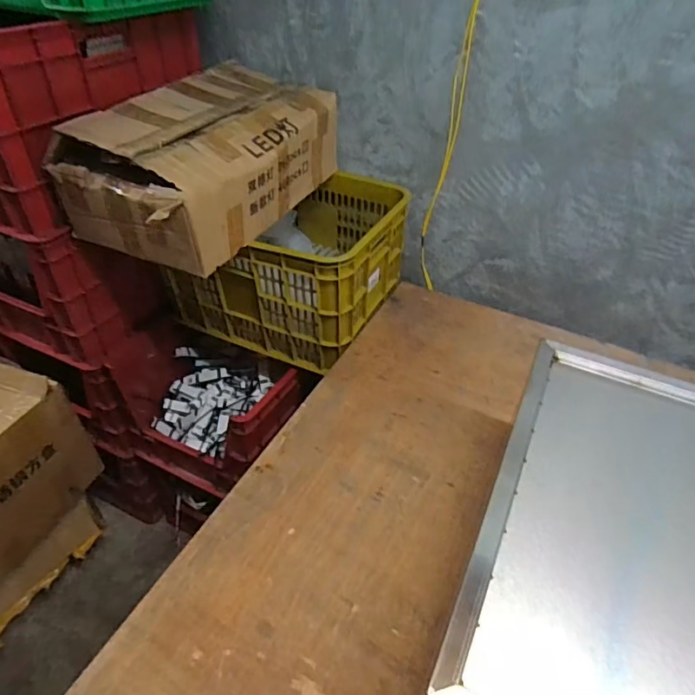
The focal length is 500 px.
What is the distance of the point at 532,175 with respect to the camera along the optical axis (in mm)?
1074

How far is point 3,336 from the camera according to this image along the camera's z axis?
1326mm

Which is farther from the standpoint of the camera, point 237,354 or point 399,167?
point 237,354

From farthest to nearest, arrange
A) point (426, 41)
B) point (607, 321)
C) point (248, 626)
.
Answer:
1. point (607, 321)
2. point (426, 41)
3. point (248, 626)

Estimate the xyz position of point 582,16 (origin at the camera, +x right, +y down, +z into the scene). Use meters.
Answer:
(0.414, -0.584, 0.887)

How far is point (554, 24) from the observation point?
2.968 feet

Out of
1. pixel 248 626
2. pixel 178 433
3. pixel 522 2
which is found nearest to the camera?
pixel 248 626

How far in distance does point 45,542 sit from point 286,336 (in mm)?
839

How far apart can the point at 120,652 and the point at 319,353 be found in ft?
2.171

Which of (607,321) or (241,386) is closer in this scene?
(607,321)

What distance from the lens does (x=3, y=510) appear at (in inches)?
44.58

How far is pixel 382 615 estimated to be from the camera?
0.680 metres

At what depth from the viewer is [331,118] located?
3.772ft

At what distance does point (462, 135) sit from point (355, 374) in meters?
0.570

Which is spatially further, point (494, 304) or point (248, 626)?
point (494, 304)

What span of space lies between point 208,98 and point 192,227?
389 millimetres

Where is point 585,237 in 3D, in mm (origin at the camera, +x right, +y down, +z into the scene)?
(520, -241, 1101)

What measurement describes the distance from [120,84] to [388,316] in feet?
2.440

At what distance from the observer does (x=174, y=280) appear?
1.213 meters

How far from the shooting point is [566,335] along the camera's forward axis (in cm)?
120.0

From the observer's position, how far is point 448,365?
108.0 cm

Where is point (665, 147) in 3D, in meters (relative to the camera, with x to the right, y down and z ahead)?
(0.603, -0.379, 0.957)

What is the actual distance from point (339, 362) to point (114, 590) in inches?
40.69
